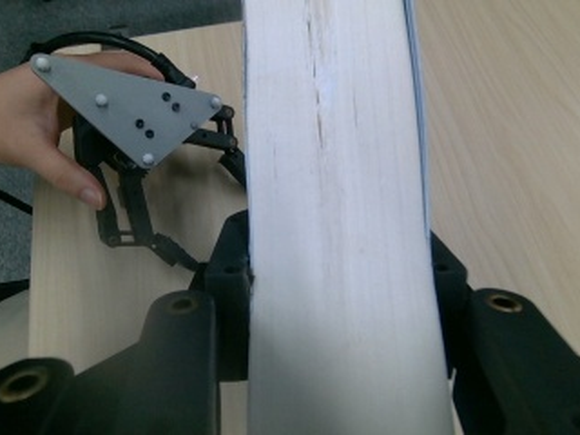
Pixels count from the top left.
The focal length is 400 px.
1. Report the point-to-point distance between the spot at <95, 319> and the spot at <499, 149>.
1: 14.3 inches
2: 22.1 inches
1
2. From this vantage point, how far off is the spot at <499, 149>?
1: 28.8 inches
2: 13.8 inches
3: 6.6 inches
2
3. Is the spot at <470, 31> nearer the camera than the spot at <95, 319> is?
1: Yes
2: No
2
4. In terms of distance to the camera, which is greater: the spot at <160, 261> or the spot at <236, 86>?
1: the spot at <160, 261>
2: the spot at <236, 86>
2
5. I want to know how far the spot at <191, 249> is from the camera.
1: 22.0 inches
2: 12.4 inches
2
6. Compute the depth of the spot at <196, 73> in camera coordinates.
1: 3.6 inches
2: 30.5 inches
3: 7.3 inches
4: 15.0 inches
4
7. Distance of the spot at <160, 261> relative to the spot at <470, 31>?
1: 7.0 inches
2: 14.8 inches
2
